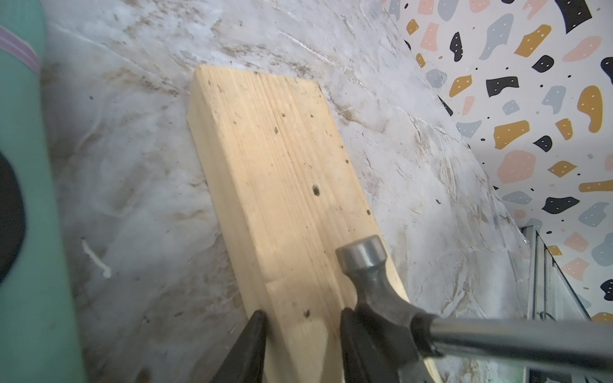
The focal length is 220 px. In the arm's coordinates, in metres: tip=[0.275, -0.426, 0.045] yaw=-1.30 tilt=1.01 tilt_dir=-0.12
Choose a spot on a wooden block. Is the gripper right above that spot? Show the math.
Wooden block: pixel (281, 165)
Going straight down, the gripper lands at: (303, 320)
Offset right in the image ≈ -0.017 m
Offset up in the image ≈ 0.066 m
Image right, in the arm's axes = (cos(yaw), sin(yaw)) = (cos(-1.30), sin(-1.30)) = (0.267, -0.964)
Image up, in the arm's axes = (-sin(yaw), cos(yaw)) = (0.964, 0.267)
Move = offset right × image right + offset up × image up = -0.017 × (0.267, -0.964) + 0.066 × (0.964, 0.267) = (0.059, 0.034) m
Goal = tip + move = (0.275, -0.426) + (0.059, 0.034) = (0.334, -0.392) m
Length of the move = √(0.059² + 0.034²) = 0.068 m
Lined up (within 0.02 m)? 0.068 ≥ 0.02, so no
